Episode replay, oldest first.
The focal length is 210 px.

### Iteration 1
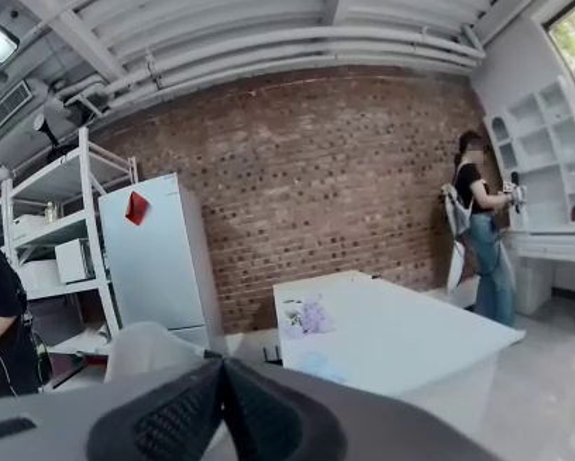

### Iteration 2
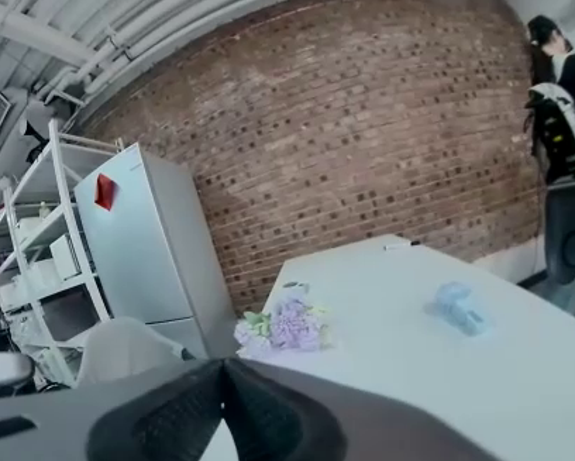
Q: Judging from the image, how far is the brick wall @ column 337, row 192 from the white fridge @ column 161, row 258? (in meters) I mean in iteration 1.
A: 1.40m.
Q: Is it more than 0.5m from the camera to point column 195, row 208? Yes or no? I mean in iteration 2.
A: Yes.
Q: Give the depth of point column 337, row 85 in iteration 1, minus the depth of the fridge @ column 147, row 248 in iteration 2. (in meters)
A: 1.03m.
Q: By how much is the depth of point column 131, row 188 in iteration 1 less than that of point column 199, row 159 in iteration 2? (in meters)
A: 0.41m.
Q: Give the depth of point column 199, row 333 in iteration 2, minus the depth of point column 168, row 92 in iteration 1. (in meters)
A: -0.61m.
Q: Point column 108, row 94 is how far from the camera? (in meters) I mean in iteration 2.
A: 1.29m.
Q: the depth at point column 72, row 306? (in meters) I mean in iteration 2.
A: 1.11m.
